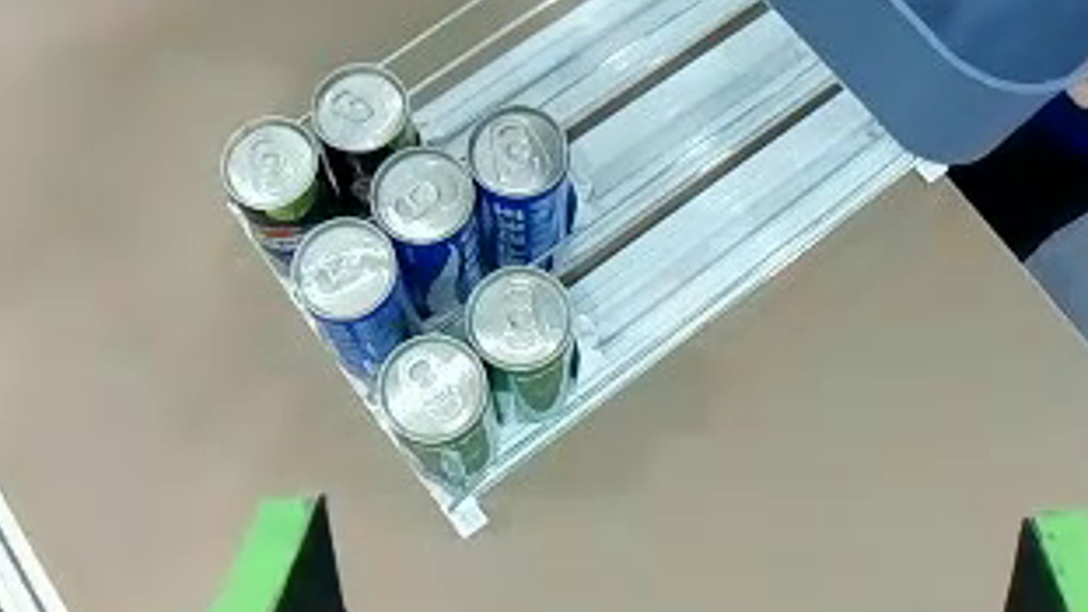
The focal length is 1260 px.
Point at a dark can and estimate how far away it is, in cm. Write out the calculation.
Position in the image: (425, 190)
Edge pixels: (396, 244), (477, 210)
Span in the image = √((477 − 396)² + (244 − 210)²) = 88 px
Actual span ≈ 4.3 cm
Distance = focal length × actual span / span in the image = 1260 × 4.3 / 88 = 61.6 cm
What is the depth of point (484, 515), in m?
0.69
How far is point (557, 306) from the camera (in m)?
0.60
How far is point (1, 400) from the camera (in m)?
0.69
